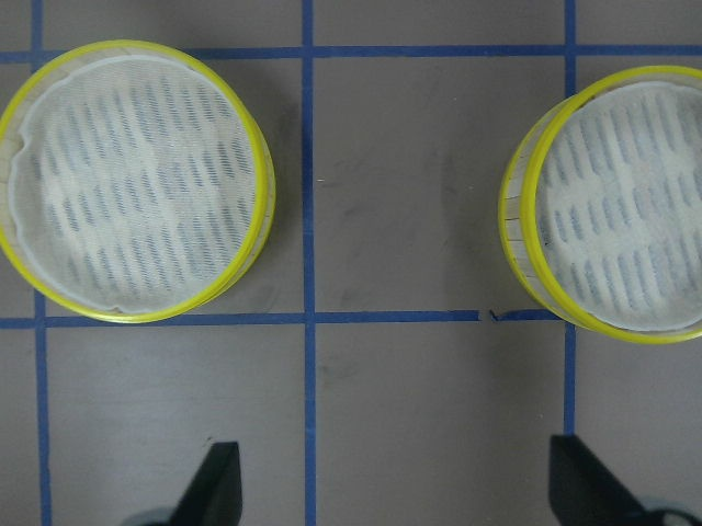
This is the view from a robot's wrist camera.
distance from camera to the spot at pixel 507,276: 18.1 in
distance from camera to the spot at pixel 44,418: 18.1 in
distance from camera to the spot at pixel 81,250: 16.8 in
